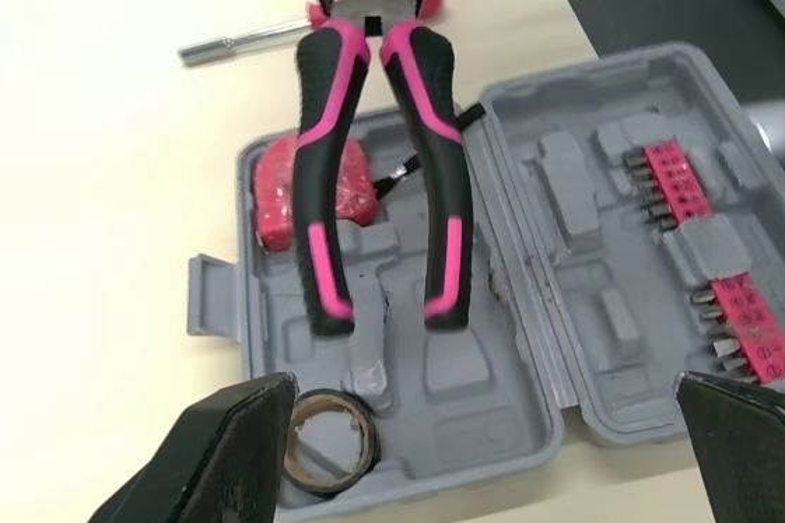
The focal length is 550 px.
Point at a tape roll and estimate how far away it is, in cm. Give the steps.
Position in the image: (318, 402)
Opposite edges: (326, 496), (340, 392)
Span in pixels = √((340 − 326)² + (496 − 392)²) = 105 px
Real span ≈ 4.0 cm
Depth = focal length × real span ÷ span in pixels = 550 × 4.0 ÷ 105 = 21.0 cm
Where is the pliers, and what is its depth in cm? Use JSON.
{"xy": [333, 55], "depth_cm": 16.1}
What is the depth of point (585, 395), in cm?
20.3
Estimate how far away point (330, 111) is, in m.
0.158
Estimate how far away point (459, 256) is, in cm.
15.0
